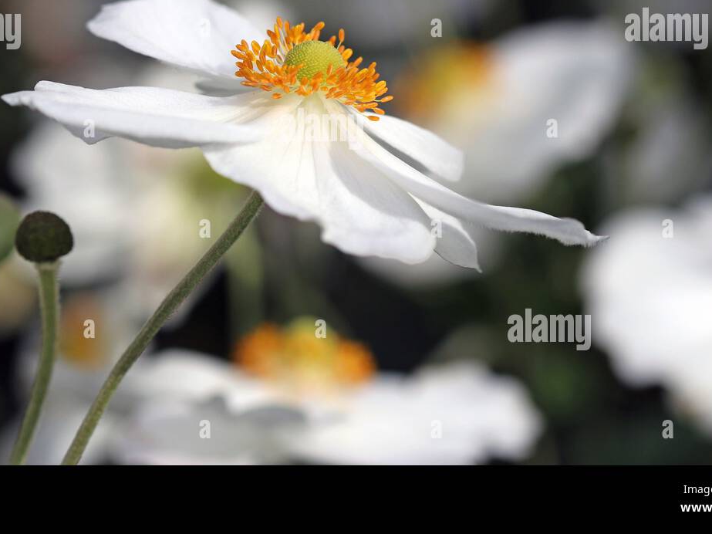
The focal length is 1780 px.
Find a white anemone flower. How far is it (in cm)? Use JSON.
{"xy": [288, 126], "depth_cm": 22.8}
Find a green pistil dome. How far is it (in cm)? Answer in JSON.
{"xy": [314, 59], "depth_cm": 23.5}
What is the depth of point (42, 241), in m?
0.202
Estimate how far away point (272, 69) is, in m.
0.234
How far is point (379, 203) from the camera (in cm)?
21.4
